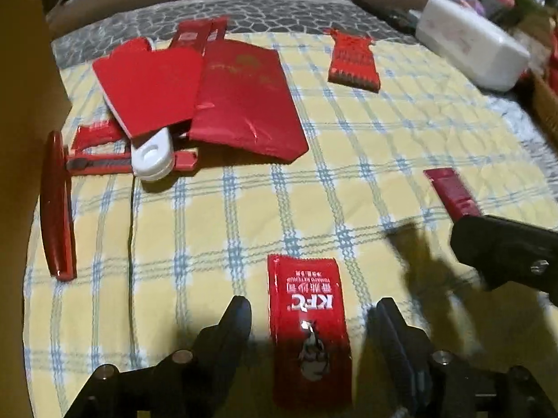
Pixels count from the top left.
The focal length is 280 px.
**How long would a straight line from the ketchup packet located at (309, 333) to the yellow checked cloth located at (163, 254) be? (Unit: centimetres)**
8.3 cm

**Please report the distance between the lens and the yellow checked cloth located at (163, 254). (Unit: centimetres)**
12.8 cm

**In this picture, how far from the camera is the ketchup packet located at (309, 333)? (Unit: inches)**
4.7 in

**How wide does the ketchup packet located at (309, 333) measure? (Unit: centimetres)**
3.5 cm

